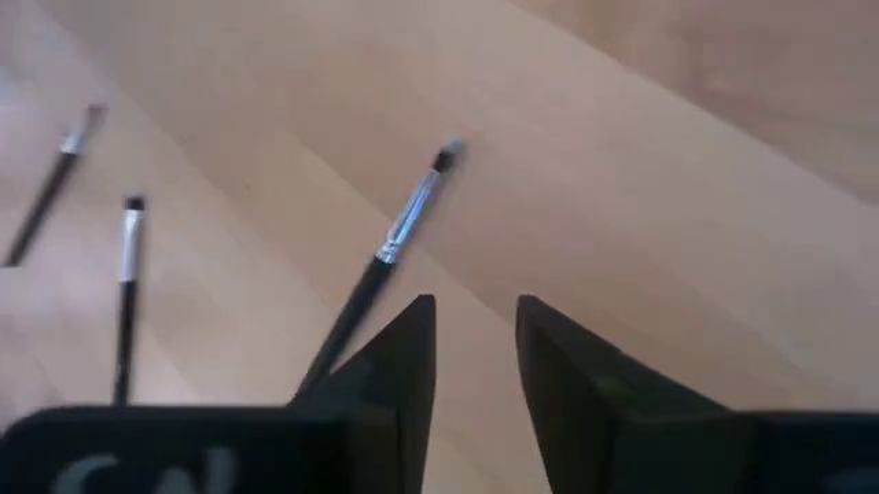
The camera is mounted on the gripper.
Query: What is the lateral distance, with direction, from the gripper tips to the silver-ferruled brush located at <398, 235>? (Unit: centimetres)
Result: Left 2.6 cm
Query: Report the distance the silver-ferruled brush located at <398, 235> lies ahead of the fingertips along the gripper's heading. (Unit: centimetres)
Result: Approximately 7.2 cm
